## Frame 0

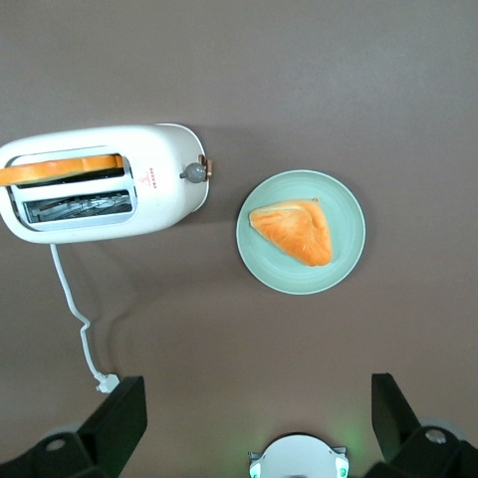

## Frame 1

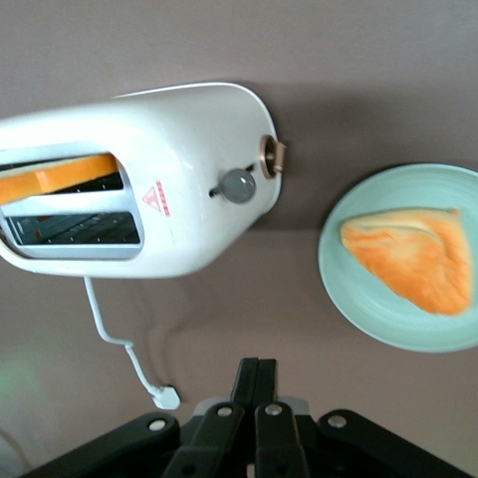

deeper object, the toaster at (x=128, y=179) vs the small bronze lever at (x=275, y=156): The small bronze lever.
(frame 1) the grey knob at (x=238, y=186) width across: 2.4 centimetres.
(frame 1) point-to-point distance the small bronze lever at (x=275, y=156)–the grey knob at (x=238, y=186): 9.8 centimetres.
